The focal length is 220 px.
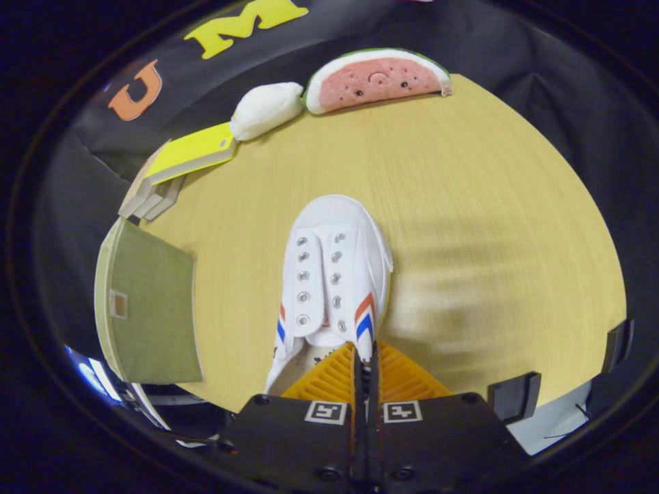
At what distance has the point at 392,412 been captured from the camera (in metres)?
0.055

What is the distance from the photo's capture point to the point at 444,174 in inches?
9.25

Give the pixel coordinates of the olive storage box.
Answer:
(151, 309)

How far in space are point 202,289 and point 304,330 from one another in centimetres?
27.9

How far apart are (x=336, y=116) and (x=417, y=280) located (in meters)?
0.404

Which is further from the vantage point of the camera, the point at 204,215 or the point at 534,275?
the point at 204,215

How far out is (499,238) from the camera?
173 mm

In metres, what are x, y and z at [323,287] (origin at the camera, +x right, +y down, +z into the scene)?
(-0.005, 0.032, 0.152)

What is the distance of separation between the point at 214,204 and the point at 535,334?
54.5 centimetres

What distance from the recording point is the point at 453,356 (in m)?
0.146

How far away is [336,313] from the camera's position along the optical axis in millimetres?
141

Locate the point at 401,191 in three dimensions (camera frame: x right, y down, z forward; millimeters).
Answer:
(85, -79, 250)

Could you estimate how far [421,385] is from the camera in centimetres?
7.8

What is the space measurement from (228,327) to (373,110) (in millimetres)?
503

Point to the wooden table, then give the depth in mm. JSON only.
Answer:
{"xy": [491, 205], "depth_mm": 191}

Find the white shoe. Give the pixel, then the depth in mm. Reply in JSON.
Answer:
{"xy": [332, 275], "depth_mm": 153}

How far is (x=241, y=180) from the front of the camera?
15.74 inches

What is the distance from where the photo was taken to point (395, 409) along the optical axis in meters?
0.057

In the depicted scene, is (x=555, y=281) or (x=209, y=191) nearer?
(x=555, y=281)
